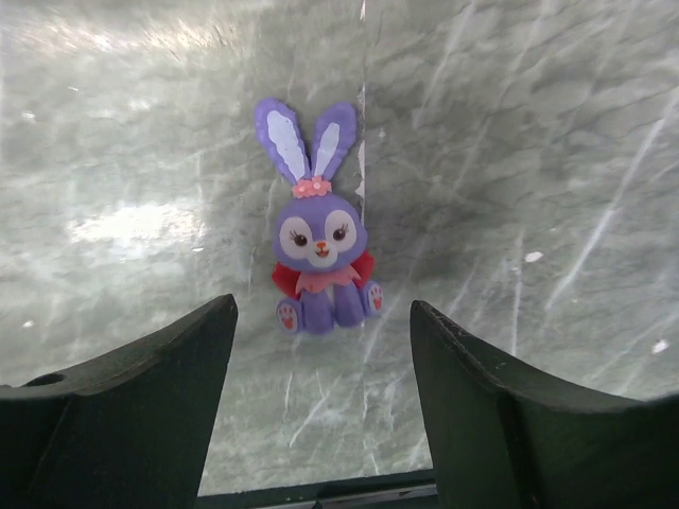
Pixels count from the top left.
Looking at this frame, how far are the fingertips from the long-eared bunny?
roughly 1.6 cm

